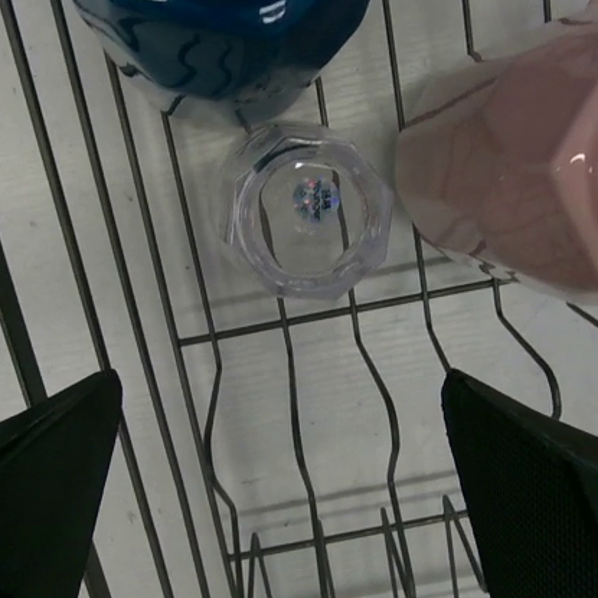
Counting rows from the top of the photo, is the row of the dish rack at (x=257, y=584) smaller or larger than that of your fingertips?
The row number is larger for the dish rack at (x=257, y=584).
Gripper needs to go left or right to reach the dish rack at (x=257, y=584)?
Confirmed: left.
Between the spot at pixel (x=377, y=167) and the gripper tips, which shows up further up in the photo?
In the photo, the spot at pixel (x=377, y=167) appears further up.
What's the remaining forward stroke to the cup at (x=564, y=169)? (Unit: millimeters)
About 17 mm along the axis.
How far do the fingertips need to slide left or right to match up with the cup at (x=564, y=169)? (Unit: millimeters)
Around 62 mm right.
